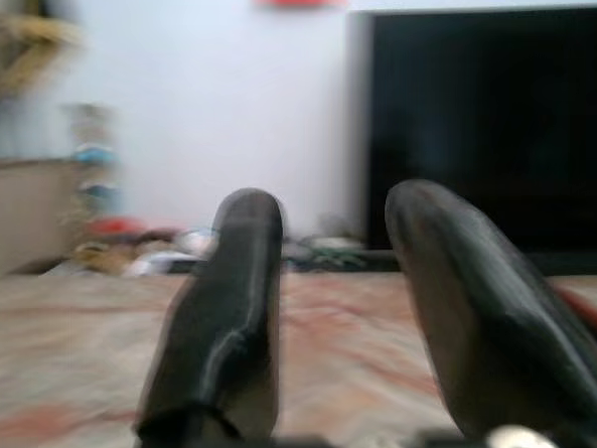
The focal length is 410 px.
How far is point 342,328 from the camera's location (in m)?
0.49

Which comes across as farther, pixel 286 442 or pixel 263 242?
pixel 263 242

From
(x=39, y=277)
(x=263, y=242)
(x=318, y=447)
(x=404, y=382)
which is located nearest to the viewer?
(x=318, y=447)

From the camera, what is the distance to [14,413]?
0.36 meters

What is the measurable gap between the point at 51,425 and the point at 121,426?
0.06m

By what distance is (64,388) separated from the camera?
1.284ft

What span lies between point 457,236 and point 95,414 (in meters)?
0.39

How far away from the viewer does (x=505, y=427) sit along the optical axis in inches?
2.91

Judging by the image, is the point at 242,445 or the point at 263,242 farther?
the point at 263,242

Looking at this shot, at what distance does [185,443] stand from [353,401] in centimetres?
33.5

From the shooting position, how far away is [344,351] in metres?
0.44

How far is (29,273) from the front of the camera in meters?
1.01

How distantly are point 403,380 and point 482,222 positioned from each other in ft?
1.16

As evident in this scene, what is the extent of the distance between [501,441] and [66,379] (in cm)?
45.5

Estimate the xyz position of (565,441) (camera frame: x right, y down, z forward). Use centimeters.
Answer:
(3.8, 3.1, 5.8)

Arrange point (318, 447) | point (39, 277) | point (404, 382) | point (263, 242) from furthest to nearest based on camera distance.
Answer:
point (39, 277) → point (404, 382) → point (263, 242) → point (318, 447)

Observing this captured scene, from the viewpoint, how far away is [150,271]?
101.8 cm

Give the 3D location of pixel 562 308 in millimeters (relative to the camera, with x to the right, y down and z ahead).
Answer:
(44, 14, 68)

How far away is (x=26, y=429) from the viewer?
0.34 meters

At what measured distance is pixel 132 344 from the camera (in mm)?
469

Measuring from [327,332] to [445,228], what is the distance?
427 millimetres

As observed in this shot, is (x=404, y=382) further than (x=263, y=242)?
Yes

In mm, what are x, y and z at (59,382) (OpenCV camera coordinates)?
(-238, 157, 401)
